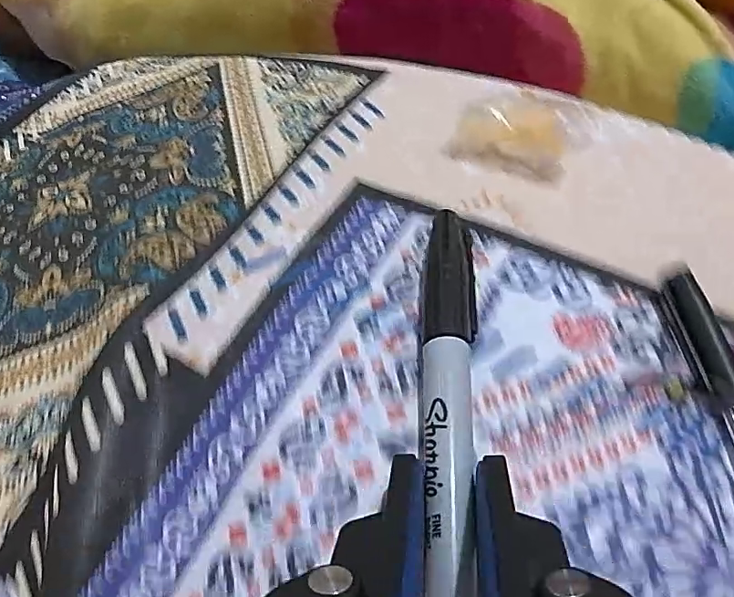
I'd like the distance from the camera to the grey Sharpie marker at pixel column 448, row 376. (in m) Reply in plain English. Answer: Looking through the camera, the grey Sharpie marker at pixel column 448, row 376 is about 0.13 m away.
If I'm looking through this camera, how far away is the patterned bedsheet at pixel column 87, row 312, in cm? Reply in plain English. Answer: The patterned bedsheet at pixel column 87, row 312 lies at roughly 16 cm from the camera.
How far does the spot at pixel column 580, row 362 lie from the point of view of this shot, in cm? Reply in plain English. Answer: Relative to the camera, the spot at pixel column 580, row 362 sits at a depth of 14 cm.
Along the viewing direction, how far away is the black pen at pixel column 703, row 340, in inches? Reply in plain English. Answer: In this image, the depth of the black pen at pixel column 703, row 340 is roughly 5 in.
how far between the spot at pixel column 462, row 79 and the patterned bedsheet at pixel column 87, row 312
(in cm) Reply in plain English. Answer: A straight line from the spot at pixel column 462, row 79 to the patterned bedsheet at pixel column 87, row 312 would be 18 cm long.
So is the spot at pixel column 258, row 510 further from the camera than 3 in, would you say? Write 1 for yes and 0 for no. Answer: 1
